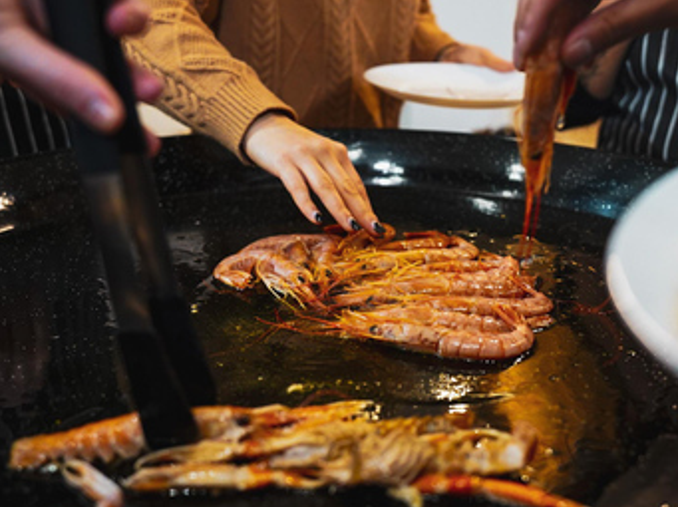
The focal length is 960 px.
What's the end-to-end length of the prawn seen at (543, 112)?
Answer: I'd put the prawn seen at (543, 112) at 7.1 in.
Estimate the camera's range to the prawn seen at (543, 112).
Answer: Estimated at 29.9 in.
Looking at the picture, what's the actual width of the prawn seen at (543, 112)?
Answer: Somewhere near 1.2 in.
